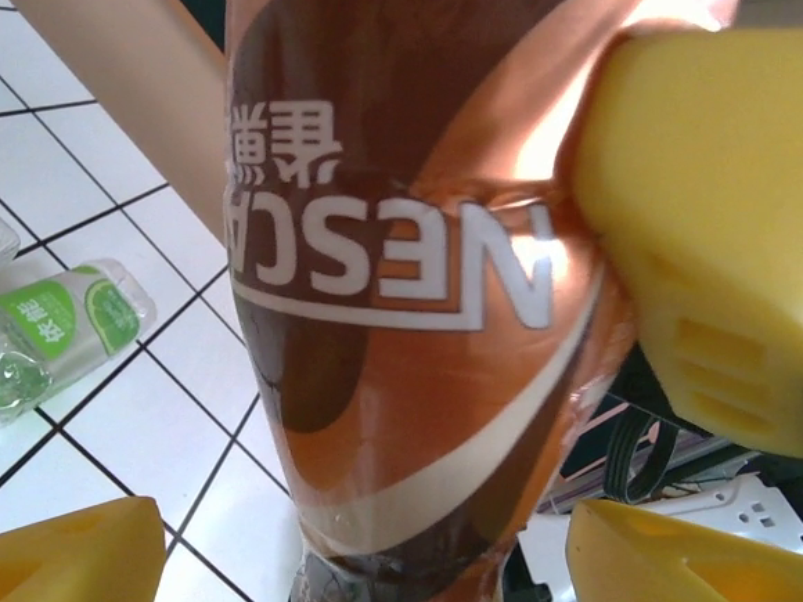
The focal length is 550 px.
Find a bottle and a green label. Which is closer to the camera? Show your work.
Bottle: pixel (10, 349), depth ≈ 26.4 cm
Green label: pixel (115, 321), depth ≈ 32.2 cm
Comparison: 26.4 < 32.2
Closer: bottle
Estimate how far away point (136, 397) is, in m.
0.38
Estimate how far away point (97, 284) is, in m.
0.32
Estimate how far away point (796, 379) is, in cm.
5.6
